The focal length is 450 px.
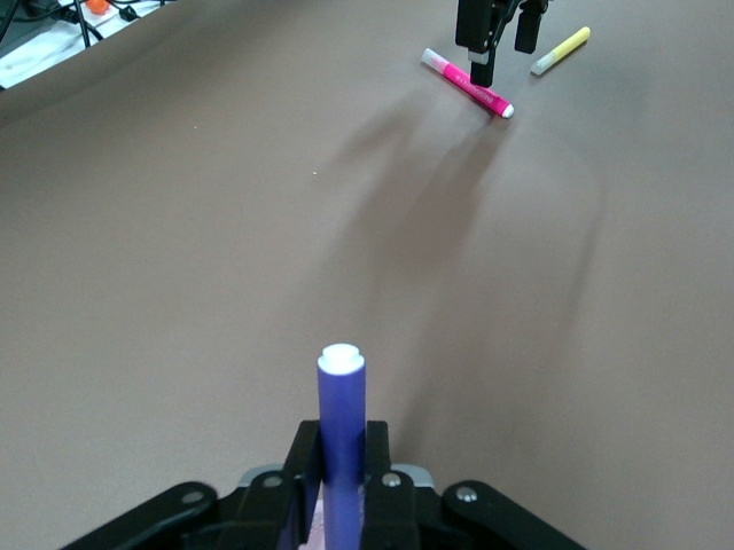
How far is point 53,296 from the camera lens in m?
0.325

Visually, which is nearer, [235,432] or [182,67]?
[235,432]

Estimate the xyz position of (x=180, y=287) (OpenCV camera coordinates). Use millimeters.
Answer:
(-145, 5, 339)

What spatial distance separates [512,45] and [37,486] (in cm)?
63.9

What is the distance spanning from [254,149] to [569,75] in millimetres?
393

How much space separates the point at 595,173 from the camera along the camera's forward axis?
1.479ft

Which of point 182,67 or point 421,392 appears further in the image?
point 182,67

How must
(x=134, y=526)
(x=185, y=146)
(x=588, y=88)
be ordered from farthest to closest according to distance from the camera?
1. (x=588, y=88)
2. (x=185, y=146)
3. (x=134, y=526)

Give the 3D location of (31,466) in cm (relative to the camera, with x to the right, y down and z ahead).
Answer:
(-20.6, 11.4, 26.9)

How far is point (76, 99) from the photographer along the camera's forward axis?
43.4cm

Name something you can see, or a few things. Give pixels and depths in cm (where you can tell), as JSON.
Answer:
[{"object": "pink pen", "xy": [467, 83]}, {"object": "blue pen", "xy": [341, 429], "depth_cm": 14.8}]

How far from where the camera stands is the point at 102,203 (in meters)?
0.372

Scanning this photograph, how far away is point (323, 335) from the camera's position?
0.330 meters

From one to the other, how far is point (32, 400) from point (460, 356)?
0.291 m

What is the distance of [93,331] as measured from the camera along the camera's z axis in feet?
1.030

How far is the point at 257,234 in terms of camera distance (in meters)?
0.371

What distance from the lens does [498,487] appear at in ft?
0.938

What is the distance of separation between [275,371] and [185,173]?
0.207m
